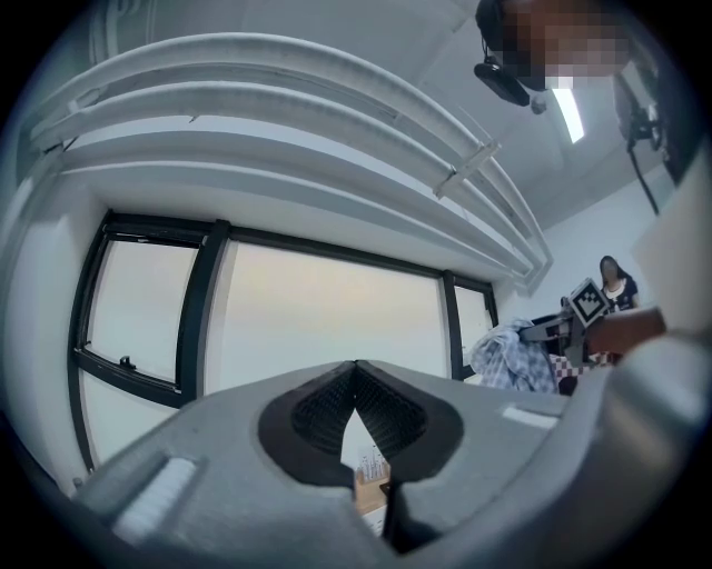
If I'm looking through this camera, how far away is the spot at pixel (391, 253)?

about 1.088 m

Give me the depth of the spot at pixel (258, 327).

about 0.753 m

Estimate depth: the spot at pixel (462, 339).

about 1.250 m

